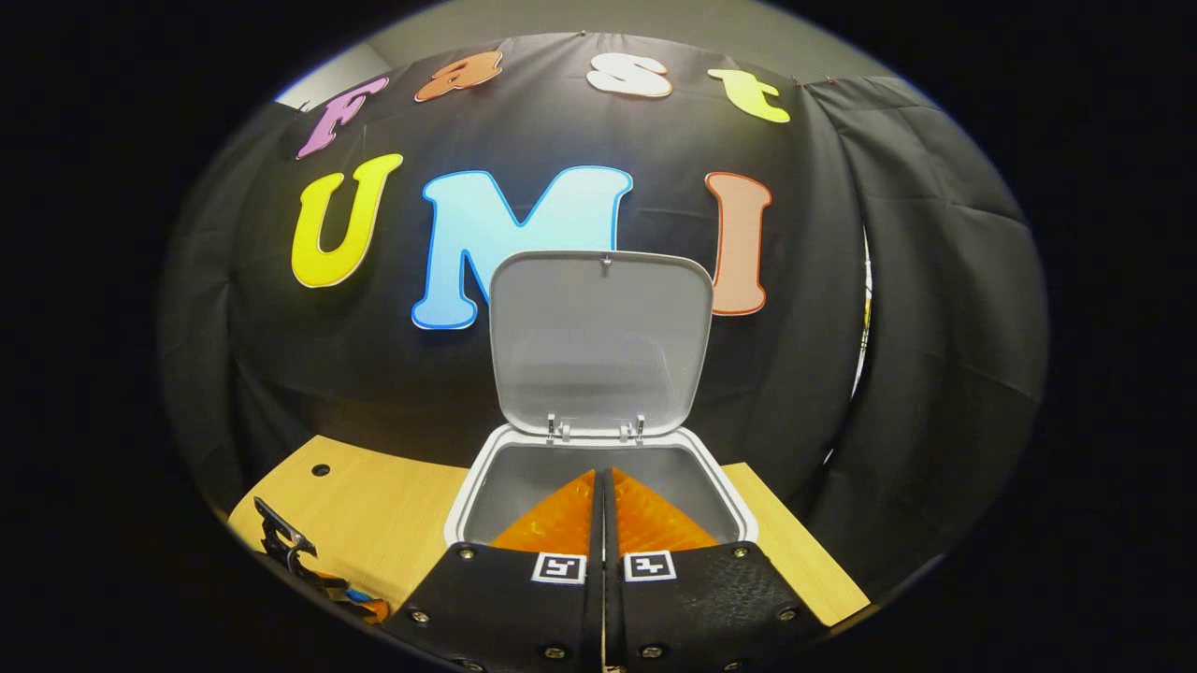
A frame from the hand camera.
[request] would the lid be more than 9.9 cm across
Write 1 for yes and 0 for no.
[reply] 1
